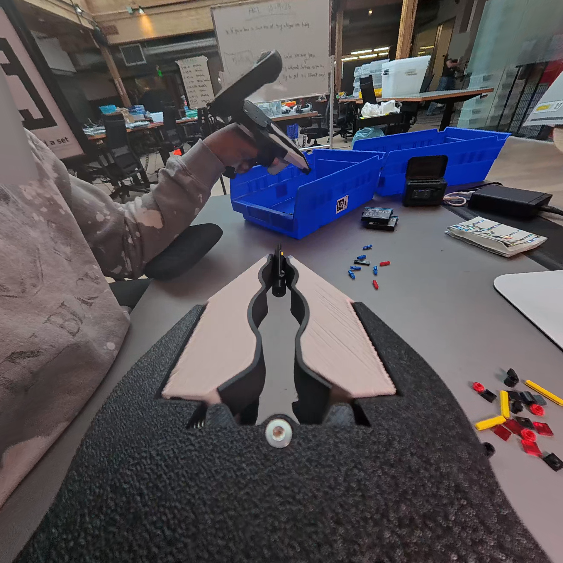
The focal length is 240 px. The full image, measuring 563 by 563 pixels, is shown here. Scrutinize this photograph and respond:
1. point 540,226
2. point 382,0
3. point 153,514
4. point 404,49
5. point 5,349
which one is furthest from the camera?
point 382,0

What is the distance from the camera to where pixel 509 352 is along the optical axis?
9.00 inches

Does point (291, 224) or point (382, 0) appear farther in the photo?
point (382, 0)

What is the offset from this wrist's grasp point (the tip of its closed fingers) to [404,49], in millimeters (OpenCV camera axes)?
(2183, -4098, 4038)

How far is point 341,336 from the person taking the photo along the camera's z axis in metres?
0.081

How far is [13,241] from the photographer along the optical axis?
213 mm

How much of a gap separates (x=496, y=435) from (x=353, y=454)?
212mm

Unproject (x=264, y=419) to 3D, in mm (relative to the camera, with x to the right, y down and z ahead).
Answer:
(-15, 120, 206)

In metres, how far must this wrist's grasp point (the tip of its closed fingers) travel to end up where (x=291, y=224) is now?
0.293

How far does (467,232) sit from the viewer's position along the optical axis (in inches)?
14.97

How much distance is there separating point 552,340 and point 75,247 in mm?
527

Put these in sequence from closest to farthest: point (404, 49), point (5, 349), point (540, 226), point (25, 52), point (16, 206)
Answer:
point (5, 349) → point (16, 206) → point (540, 226) → point (25, 52) → point (404, 49)

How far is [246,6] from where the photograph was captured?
1.755 m

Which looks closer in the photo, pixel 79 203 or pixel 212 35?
pixel 79 203

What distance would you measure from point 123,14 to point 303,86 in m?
5.810

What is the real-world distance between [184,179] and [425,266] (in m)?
0.411

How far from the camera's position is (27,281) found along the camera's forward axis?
21.3cm

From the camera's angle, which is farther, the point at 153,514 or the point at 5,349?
the point at 5,349

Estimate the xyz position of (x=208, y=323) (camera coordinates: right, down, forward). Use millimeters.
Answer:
(-27, 15, 86)

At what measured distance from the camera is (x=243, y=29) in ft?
5.980

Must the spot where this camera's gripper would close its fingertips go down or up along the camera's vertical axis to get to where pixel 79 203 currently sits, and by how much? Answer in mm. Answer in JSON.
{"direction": "up", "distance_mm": 98}

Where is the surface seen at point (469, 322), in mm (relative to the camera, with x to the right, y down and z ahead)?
(209, 45, 262)

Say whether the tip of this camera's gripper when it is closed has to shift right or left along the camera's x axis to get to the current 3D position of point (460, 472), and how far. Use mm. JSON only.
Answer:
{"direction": "right", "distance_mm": 37}

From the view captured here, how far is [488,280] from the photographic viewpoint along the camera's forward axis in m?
0.312

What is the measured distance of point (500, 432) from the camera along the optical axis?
0.581ft

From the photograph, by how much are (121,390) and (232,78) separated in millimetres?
2614

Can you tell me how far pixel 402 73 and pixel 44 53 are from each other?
252.91 inches
